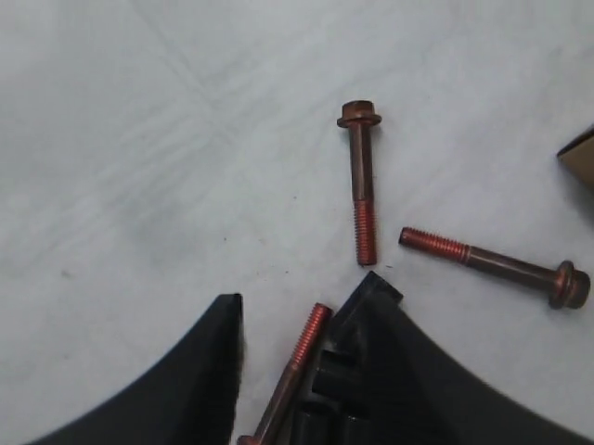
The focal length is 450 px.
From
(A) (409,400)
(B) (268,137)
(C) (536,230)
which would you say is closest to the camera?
(A) (409,400)

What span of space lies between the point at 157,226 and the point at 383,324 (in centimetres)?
16.3

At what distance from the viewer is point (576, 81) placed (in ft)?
0.70

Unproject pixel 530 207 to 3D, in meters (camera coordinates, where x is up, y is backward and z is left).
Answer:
(-0.002, -0.208, -0.103)

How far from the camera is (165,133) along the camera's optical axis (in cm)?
24.1

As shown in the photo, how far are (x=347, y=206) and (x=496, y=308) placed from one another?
8.1cm

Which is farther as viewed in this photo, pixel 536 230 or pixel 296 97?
pixel 296 97

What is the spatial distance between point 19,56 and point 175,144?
11.1 cm

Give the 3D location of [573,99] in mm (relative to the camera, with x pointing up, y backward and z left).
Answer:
(48, -212, -125)

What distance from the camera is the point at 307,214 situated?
223 mm

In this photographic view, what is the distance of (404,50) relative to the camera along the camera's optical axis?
22.7 centimetres

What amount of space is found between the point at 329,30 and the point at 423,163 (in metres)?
0.09

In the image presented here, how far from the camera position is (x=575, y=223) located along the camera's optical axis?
0.671 feet

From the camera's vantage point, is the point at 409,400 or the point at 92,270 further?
the point at 92,270

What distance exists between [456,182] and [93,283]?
0.616 feet

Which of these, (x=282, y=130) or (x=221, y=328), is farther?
(x=282, y=130)

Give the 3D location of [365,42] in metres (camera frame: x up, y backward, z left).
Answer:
(0.082, -0.231, -0.031)

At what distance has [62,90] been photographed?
9.98 inches

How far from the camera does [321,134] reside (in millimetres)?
228

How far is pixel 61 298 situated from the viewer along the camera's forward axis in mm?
235

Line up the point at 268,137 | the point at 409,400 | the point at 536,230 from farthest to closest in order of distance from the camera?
the point at 268,137, the point at 536,230, the point at 409,400

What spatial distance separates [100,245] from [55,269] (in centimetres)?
2.7

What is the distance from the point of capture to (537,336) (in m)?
0.20
